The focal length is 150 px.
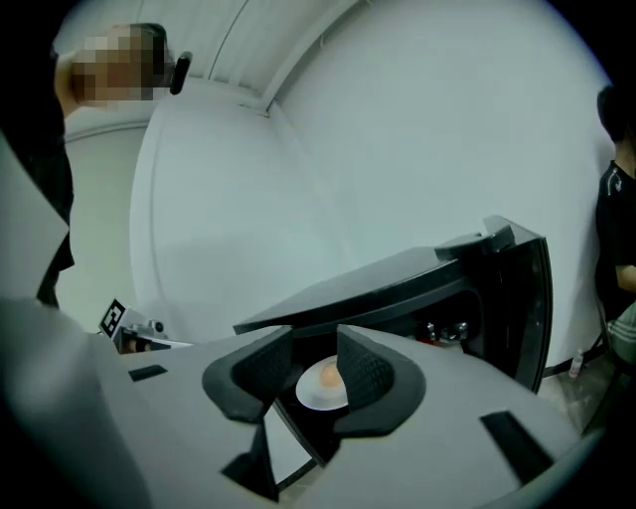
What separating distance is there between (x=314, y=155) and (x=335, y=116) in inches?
11.42

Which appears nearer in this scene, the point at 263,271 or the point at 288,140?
the point at 263,271

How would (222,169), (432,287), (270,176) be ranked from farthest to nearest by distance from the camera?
(270,176) → (222,169) → (432,287)

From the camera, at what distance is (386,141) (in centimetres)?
61.4

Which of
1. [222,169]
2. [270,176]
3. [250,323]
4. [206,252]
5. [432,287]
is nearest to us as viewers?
[432,287]

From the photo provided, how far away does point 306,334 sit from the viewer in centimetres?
18.1

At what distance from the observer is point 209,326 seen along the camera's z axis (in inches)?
18.83

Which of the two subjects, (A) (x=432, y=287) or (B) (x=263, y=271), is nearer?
(A) (x=432, y=287)

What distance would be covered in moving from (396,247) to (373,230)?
0.149 m

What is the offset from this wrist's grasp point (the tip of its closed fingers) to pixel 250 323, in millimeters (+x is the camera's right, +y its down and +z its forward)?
(-100, 59, 109)

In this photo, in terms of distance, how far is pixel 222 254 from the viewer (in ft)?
1.970

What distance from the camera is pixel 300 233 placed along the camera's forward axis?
0.940 m

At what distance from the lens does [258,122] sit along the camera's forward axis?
102.0 centimetres

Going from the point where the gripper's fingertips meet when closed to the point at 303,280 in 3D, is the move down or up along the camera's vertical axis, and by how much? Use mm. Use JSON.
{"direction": "down", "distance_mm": 102}

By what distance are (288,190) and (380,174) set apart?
606mm

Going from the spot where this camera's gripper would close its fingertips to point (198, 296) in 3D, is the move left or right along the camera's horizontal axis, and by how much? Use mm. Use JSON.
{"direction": "left", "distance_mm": 464}

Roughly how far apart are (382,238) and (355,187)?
0.318 meters

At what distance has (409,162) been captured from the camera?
0.570 m

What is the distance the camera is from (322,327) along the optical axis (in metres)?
0.173

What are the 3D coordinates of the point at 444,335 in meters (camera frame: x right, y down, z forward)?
(0.176, 0.114, 0.156)

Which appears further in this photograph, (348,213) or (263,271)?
(348,213)

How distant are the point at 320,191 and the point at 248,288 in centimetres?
72.2

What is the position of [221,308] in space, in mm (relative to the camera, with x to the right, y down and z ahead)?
(-395, 225, 531)

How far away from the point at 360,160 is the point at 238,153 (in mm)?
765

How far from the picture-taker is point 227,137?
2.548 feet

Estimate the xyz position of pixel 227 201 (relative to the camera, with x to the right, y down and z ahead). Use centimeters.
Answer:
(-46.8, -27.0, 68.2)

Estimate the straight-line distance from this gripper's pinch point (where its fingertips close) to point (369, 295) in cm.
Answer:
7.7
